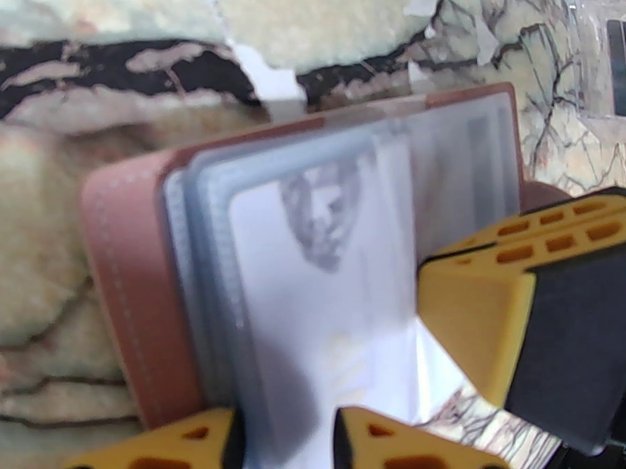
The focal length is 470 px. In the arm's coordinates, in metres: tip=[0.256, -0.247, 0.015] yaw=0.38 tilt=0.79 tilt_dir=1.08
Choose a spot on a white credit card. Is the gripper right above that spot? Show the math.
White credit card: pixel (301, 283)
Spot straight below the gripper: (260, 407)
Gap right in the picture ≈ 0.009 m
Gap up in the picture ≈ 0.028 m
Picture right, in the arm's axes = (cos(yaw), sin(yaw)) = (cos(0.38), sin(0.38)) = (0.929, 0.371)
Picture up, in the arm's axes = (-sin(yaw), cos(yaw)) = (-0.371, 0.929)
Move = gap right * picture right + gap up * picture up = 0.009 * (0.929, 0.371) + 0.028 * (-0.371, 0.929) = (-0.002, 0.029) m
New position = tip + move = (0.256, -0.247) + (-0.002, 0.029) = (0.254, -0.218) m
Length of the move = sqrt((-0.002)^2 + 0.029^2) = 0.029 m
Lined up (within 0.02 m)? 0.029 >= 0.02, so no
